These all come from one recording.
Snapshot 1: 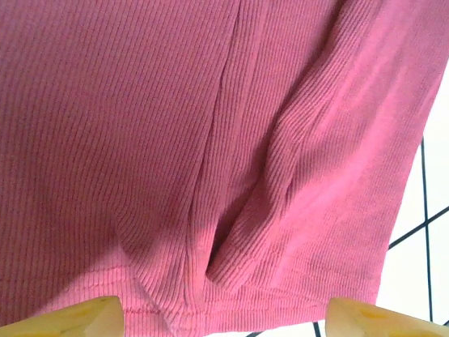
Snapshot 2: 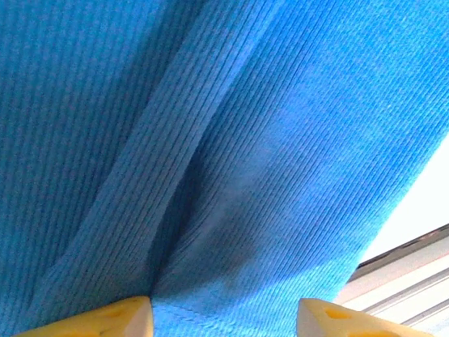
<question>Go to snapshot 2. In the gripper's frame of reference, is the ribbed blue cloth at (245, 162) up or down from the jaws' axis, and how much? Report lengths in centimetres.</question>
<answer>Shift 4.2 centimetres up to line up.</answer>
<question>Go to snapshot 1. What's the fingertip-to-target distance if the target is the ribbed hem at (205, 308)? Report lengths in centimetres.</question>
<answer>It measures 4.4 centimetres.</answer>
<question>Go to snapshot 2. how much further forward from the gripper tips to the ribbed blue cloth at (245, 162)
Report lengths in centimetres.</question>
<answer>Something like 1.3 centimetres.</answer>
